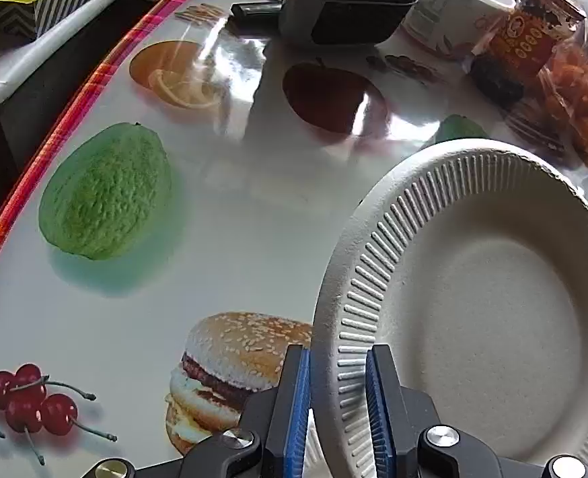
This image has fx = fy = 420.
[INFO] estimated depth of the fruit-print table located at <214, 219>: 22.0 cm
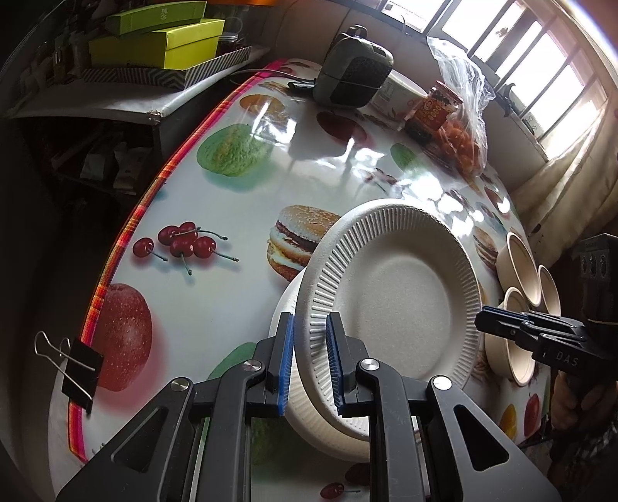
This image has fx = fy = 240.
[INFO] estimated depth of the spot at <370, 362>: 7.9 cm
